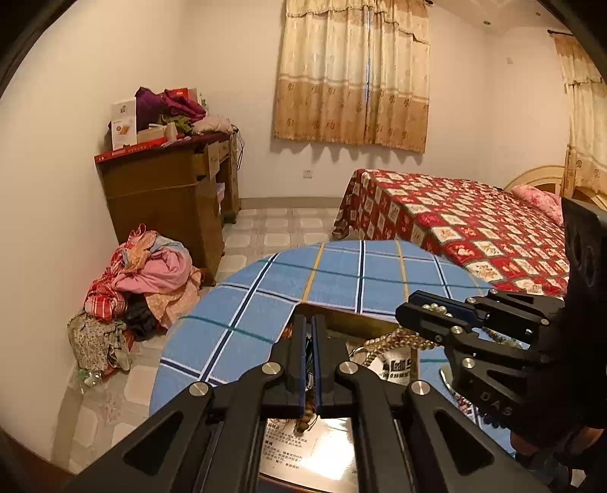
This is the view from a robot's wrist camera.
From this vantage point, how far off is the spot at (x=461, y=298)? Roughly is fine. Approx. 334 millimeters.
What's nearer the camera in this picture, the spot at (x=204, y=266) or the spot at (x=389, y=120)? The spot at (x=204, y=266).
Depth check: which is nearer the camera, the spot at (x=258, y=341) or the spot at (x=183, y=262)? The spot at (x=258, y=341).
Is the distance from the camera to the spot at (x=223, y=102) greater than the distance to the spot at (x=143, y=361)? Yes.
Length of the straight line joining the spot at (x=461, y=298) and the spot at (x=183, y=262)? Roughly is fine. Approx. 1073 millimeters.
